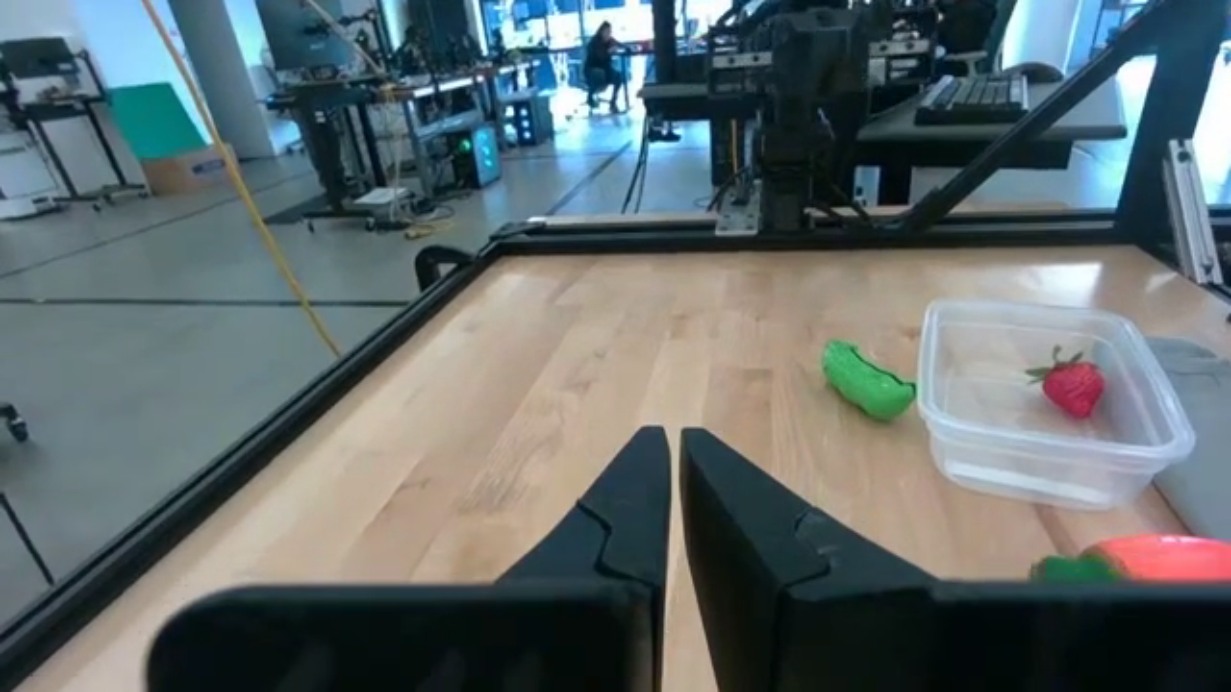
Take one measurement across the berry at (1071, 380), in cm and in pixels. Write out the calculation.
True span: about 3.0 cm
Edges: (1052, 399), (1088, 364)
Span in the image = sqrt((1088 - 1052)^2 + (399 - 364)^2) = 50 px
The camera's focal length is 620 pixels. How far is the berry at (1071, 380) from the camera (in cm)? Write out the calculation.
Depth = focal length * true span / span in the image = 620 * 3.0 / 50 = 37.2 cm
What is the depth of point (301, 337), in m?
2.755
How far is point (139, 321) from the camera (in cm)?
312.1
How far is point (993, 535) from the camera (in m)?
0.320
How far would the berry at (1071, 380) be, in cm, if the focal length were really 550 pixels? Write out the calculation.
Depth = focal length * true span / span in the image = 550 * 3.0 / 50 = 33.0 cm
